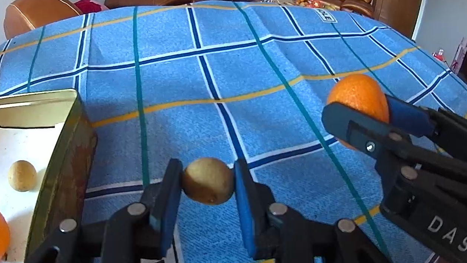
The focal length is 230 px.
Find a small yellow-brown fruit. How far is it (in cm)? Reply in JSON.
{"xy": [208, 185], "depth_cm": 10.3}
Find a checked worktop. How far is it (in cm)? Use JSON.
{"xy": [251, 84], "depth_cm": 25.0}
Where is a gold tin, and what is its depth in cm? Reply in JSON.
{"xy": [64, 152], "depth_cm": 13.1}
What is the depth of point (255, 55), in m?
0.277
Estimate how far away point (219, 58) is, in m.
0.272
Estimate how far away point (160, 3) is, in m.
1.855
